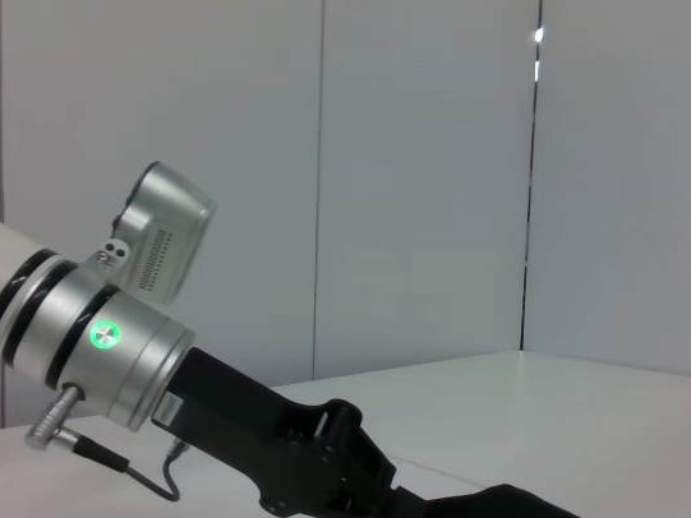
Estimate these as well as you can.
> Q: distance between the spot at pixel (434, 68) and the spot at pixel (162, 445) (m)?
0.690 m or so.
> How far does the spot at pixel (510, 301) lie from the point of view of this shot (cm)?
Maybe 125.1 cm.
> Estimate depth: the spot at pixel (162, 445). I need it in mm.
I'd estimate 689 mm.
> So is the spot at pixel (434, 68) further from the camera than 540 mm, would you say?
Yes.
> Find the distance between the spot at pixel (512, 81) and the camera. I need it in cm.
It's about 121.8 cm away.
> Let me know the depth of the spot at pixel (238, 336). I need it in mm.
I'd estimate 972 mm.
